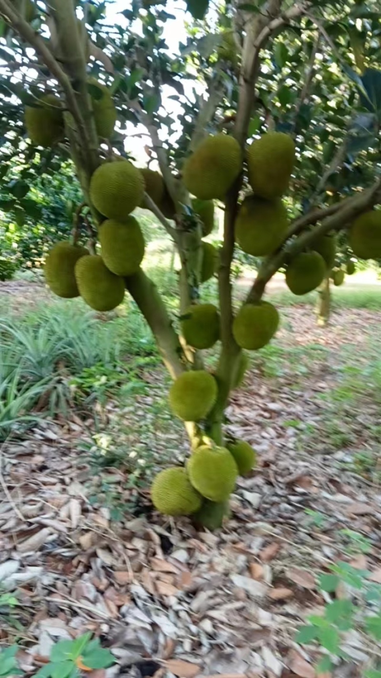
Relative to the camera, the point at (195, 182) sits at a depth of 4.06 m.
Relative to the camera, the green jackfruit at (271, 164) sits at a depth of 3.97 m.
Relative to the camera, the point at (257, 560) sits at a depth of 4.88 m.
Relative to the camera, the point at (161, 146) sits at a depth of 4.70 m.
